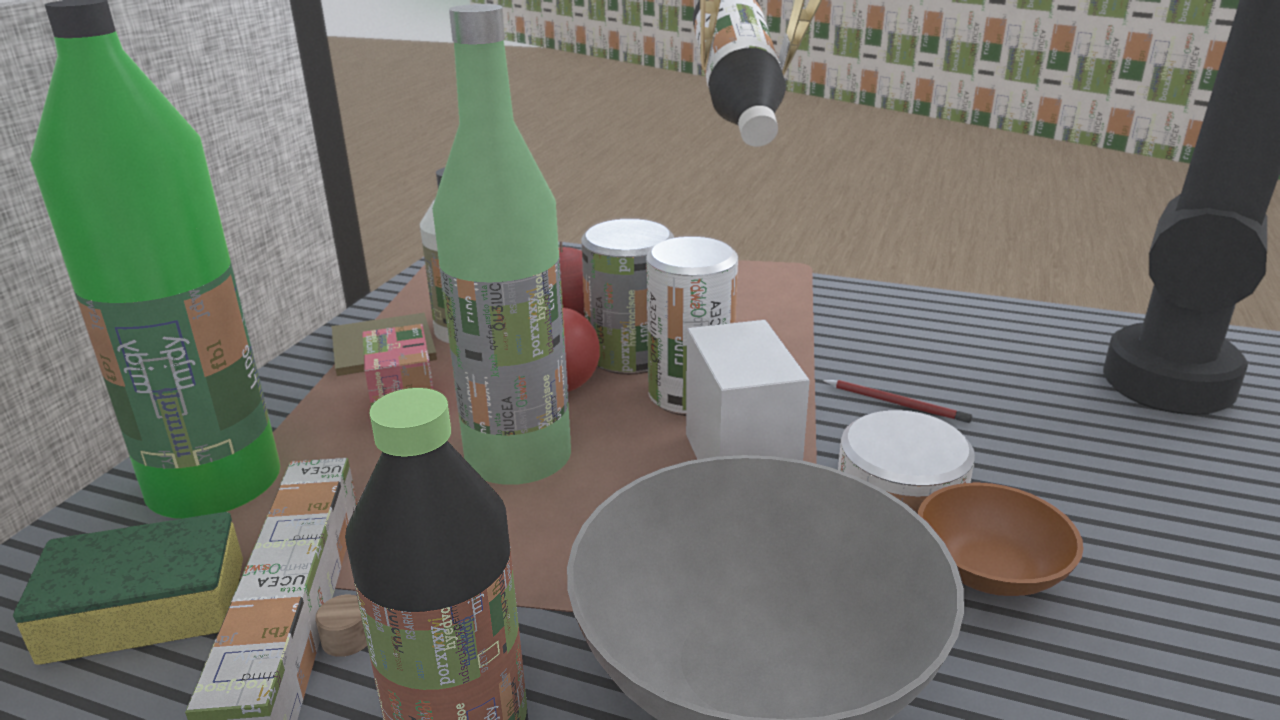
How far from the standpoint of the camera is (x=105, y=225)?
20.16 inches

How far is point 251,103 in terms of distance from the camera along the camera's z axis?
39.22 inches

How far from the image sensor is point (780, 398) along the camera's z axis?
58.1 cm

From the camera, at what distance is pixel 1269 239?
2.60 metres

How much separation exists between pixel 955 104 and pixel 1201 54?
0.88 metres

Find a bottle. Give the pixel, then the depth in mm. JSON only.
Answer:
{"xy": [434, 573], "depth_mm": 367}

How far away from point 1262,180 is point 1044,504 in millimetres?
280

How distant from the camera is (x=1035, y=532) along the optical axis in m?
0.56

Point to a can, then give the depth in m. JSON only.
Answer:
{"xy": [906, 454], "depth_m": 0.600}

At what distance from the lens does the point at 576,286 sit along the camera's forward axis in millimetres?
794

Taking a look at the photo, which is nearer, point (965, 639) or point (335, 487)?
point (965, 639)

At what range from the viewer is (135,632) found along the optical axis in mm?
503

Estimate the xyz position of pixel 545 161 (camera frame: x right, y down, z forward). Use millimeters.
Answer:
(-340, -713, 3360)

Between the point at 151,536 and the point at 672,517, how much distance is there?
0.980 feet

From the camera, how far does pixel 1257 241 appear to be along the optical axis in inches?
24.83

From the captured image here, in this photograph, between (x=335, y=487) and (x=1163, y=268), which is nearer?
(x=335, y=487)

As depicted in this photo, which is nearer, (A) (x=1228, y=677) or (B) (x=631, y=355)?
(A) (x=1228, y=677)

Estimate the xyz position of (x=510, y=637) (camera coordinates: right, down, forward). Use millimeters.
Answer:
(-57, 123, 413)

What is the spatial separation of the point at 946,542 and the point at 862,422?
0.10m
